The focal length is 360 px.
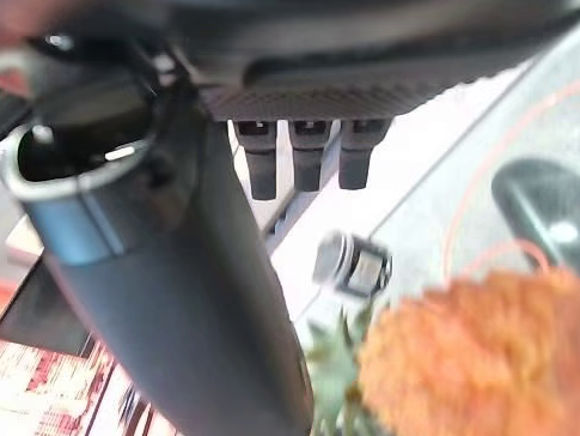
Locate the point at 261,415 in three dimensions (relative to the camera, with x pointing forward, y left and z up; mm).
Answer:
(81, 6, -44)

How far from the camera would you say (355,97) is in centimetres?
6.9

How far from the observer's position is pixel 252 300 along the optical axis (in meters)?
0.069

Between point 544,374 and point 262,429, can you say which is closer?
point 262,429

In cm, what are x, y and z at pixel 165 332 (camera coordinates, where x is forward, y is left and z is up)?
(6.0, 2.1, -1.9)

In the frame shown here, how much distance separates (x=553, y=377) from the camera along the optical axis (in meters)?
0.122

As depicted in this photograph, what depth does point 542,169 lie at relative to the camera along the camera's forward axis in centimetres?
22.5

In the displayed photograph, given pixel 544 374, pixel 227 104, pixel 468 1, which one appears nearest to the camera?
pixel 468 1

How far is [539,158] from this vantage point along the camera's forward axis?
9.02 inches

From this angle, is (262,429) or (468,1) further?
(262,429)

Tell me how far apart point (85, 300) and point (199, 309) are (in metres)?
0.018

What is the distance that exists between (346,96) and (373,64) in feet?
0.049

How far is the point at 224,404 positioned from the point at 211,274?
1.28 inches

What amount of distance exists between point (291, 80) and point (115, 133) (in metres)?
0.028

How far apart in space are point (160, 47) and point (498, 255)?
243 mm

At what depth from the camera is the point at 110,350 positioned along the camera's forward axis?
6.3cm

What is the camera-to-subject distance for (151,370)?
6.5cm

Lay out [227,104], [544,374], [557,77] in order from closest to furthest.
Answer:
[227,104] < [544,374] < [557,77]

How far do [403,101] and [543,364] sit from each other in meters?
0.109

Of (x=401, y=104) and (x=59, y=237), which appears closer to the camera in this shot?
(x=59, y=237)

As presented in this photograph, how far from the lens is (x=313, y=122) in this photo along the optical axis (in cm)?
11.3

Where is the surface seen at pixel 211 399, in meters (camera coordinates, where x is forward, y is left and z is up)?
(0.072, 0.016, -0.037)

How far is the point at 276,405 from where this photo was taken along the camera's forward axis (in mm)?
83
